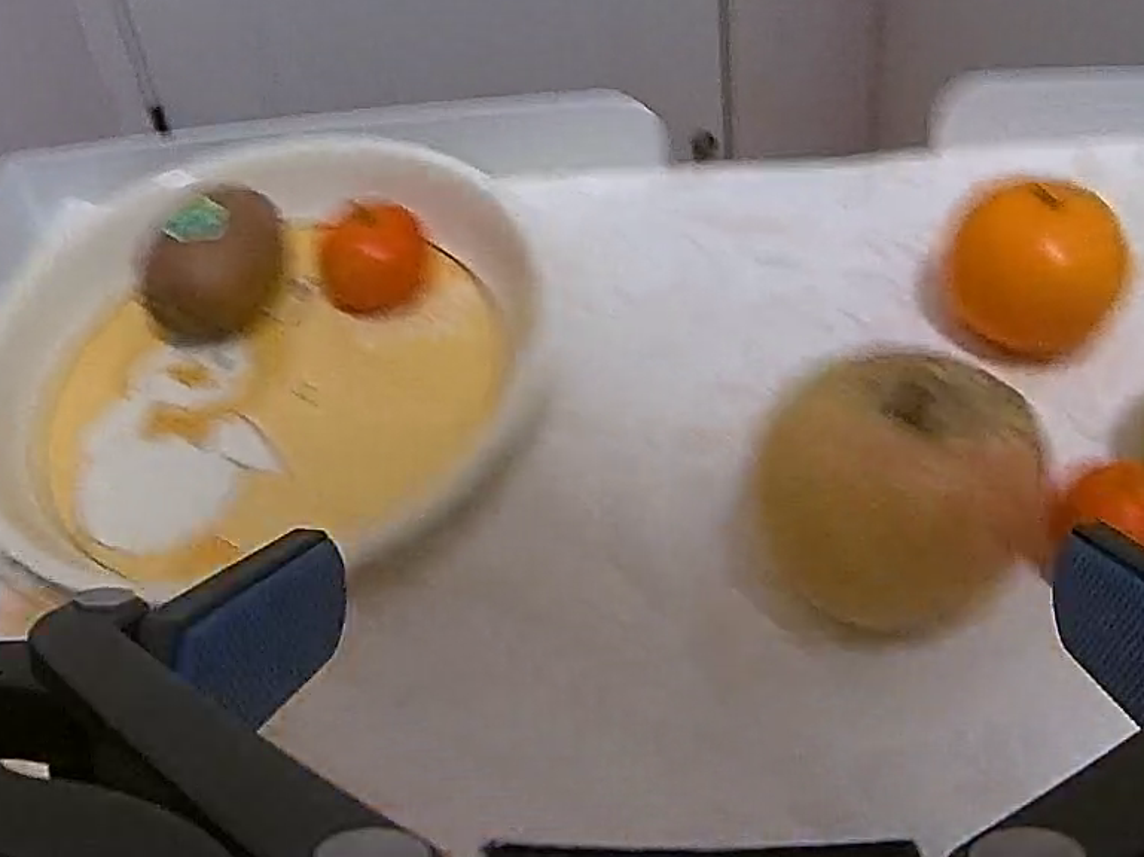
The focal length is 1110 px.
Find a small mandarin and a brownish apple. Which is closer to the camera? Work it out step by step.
Small mandarin: at (377, 255), depth ~ 34.4 cm
Brownish apple: at (891, 485), depth ~ 23.7 cm
Depths: 23.7 < 34.4
Closer to the camera: brownish apple
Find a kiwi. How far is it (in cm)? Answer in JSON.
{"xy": [213, 262], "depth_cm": 32.9}
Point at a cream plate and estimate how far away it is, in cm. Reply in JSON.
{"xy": [478, 207], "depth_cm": 36.3}
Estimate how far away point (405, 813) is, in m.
0.232
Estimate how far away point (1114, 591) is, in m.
0.118
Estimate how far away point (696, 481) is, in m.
0.309
